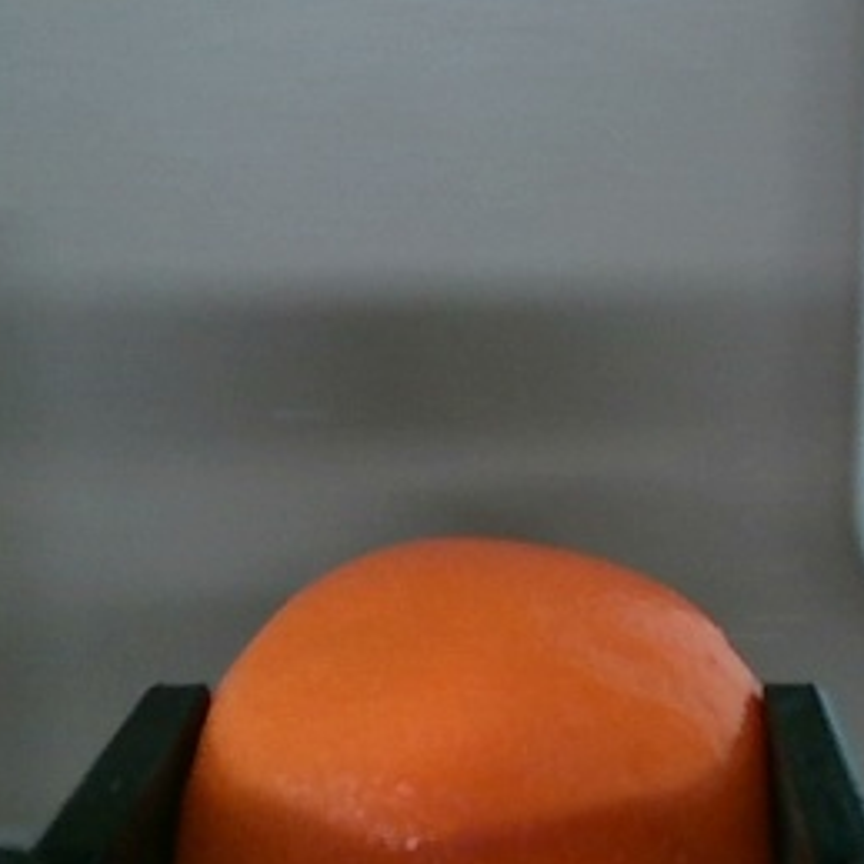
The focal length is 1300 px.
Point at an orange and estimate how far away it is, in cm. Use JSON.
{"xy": [475, 805], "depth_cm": 12.8}
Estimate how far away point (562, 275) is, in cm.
26.5
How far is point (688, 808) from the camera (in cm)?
13.1
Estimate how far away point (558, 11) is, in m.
0.260
